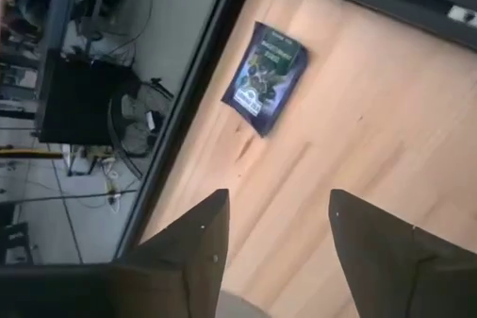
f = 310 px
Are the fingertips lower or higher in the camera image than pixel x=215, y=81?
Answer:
lower
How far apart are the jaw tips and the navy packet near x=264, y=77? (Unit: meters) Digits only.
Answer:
0.157
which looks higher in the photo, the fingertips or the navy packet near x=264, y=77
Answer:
the navy packet near x=264, y=77
